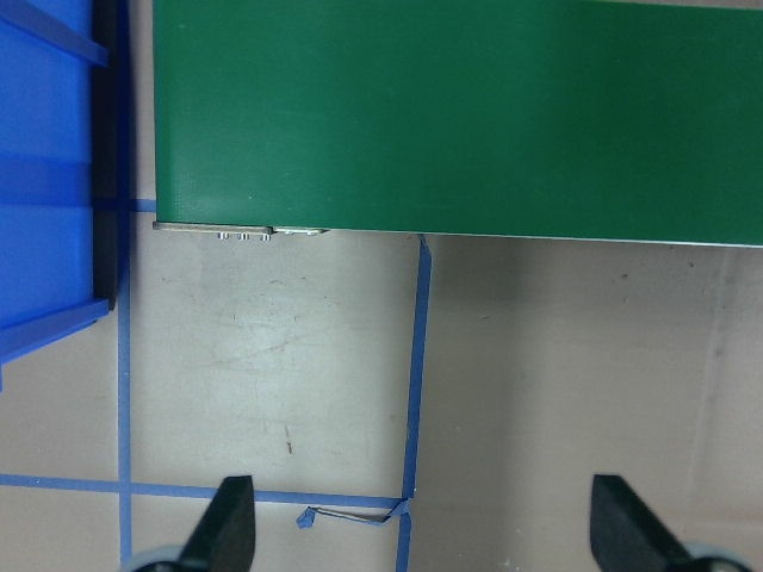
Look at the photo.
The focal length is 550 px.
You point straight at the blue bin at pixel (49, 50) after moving 23.1 centimetres left and 18.8 centimetres up.
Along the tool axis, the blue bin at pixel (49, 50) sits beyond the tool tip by 21.6 centimetres.
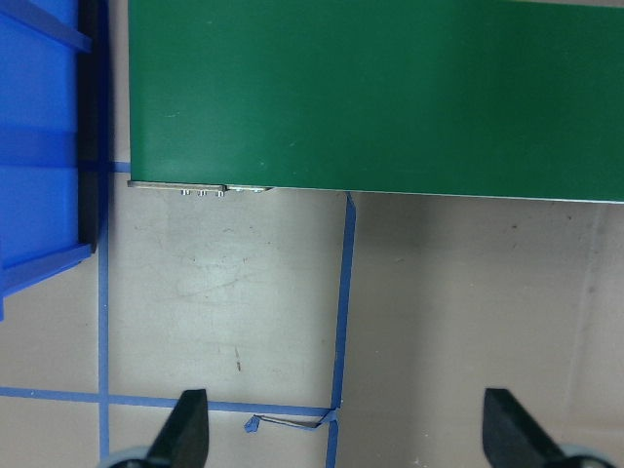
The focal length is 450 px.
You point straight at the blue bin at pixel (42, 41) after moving 22.8 centimetres left and 18.7 centimetres up.
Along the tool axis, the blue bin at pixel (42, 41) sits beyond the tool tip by 21.4 centimetres.
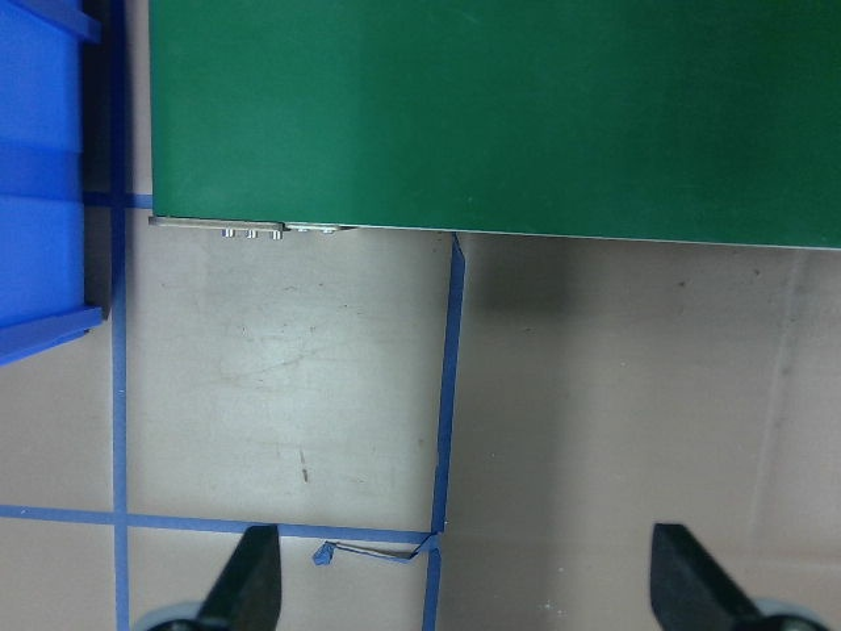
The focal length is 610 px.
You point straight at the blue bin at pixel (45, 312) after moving 25.3 centimetres left and 3.6 centimetres up.
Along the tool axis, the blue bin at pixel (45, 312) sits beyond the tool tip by 22.6 centimetres.
